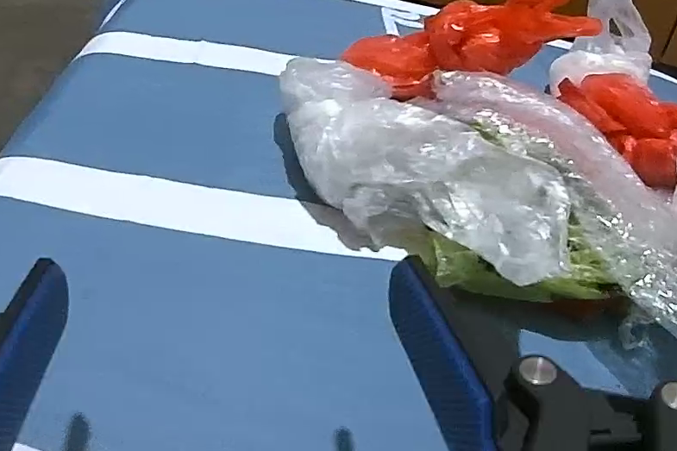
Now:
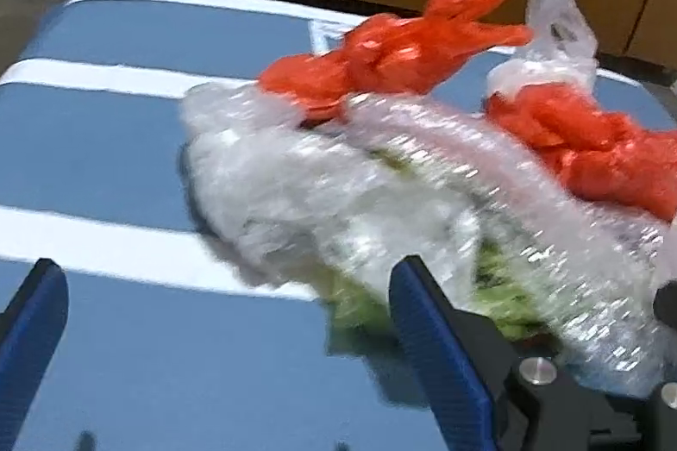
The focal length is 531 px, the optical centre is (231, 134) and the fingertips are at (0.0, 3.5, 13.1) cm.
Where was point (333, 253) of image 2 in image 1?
[434, 217]
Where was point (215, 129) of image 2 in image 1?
[316, 99]
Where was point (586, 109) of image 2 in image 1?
[644, 98]
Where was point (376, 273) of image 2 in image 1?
[475, 235]
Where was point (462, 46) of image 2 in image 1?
[539, 33]
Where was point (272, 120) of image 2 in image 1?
[367, 93]
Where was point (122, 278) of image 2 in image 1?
[225, 238]
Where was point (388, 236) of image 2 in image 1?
[485, 202]
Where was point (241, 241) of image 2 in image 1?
[346, 203]
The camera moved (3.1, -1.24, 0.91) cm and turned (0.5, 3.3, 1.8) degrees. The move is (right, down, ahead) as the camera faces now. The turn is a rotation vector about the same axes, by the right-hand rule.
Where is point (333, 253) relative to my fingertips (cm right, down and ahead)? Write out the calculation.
Match in image 1: (434, 217)
Lens distortion: too large to triangulate
Depth by eye: about 18.8 cm
Right of the camera: about 3.7 cm
Down from the camera: about 4.4 cm
Offset = (right, down, depth) - fingertips = (3.7, 4.4, 18.8) - (0.0, 3.5, 13.1) = (3.7, 0.9, 5.7) cm
Is that point where the fingertips would close? no
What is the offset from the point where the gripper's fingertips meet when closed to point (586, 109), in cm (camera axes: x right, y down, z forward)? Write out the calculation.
Match in image 1: (644, 98)
Lens distortion: too large to triangulate
Depth by eye: about 24.6 cm
Right of the camera: about 19.7 cm
Down from the camera: about -1.4 cm
Offset = (right, down, depth) - fingertips = (19.7, -1.4, 24.6) - (0.0, 3.5, 13.1) = (19.7, -4.9, 11.5) cm
Is that point where the fingertips would close? no
